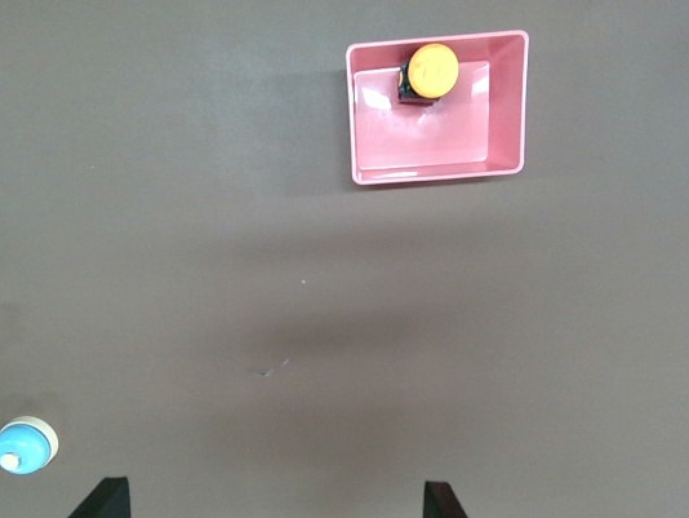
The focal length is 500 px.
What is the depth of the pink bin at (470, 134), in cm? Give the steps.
True span ≈ 15.3 cm
Edge pixels: (350, 115), (524, 101)
Span in pixels = √((524 - 350)² + (115 - 101)²) = 175 px
Distance from the camera = focal length · true span / span in pixels = 500 · 15.3 / 175 = 43.7 cm
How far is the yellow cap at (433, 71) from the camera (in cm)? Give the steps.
True span ≈ 3.9 cm
Edge pixels: (433, 44), (433, 97)
Span in pixels = 97 - 44 = 53 px
Distance from the camera = focal length · true span / span in pixels = 500 · 3.9 / 53 = 36.8 cm
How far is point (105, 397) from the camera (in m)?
0.56
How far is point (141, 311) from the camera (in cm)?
53.2
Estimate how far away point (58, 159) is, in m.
0.49
